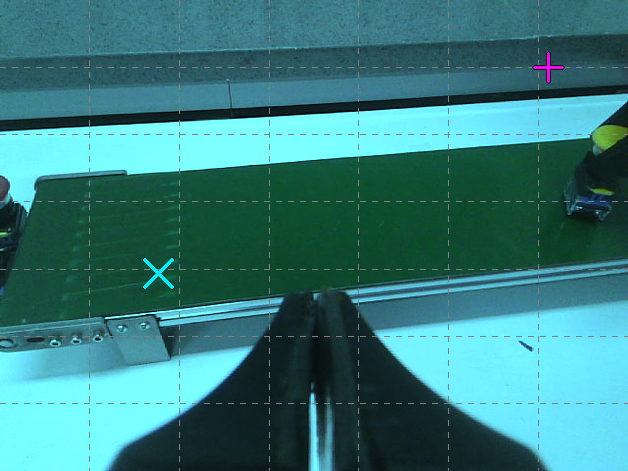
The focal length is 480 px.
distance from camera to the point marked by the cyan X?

367 mm

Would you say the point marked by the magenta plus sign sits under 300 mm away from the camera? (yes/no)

no

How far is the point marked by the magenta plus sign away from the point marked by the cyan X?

549 mm

